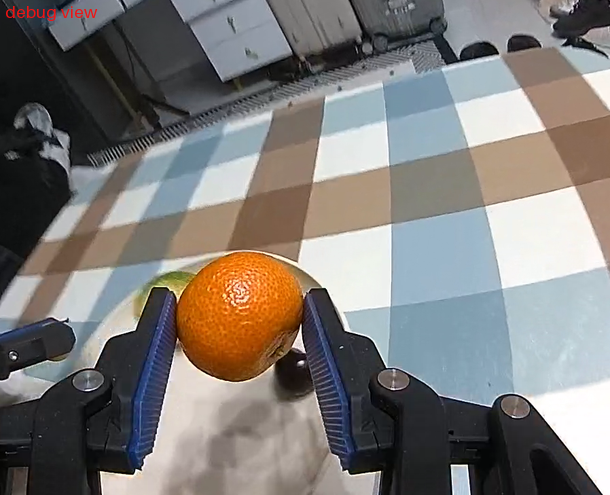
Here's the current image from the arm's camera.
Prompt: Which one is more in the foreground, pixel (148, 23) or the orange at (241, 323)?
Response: The orange at (241, 323).

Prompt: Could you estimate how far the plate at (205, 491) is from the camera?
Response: 18.9 cm.

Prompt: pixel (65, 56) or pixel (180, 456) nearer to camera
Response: Pixel (180, 456).

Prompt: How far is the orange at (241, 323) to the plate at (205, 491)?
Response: 13.5 cm.

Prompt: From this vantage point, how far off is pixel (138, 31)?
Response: 189.0 cm.

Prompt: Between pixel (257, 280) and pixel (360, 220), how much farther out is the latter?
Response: 17.0 cm.

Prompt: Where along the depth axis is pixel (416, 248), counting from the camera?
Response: 25.3 cm.

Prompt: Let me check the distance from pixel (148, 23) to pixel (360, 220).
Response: 212.5 cm.

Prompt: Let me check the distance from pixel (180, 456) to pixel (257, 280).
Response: 15.2 cm.

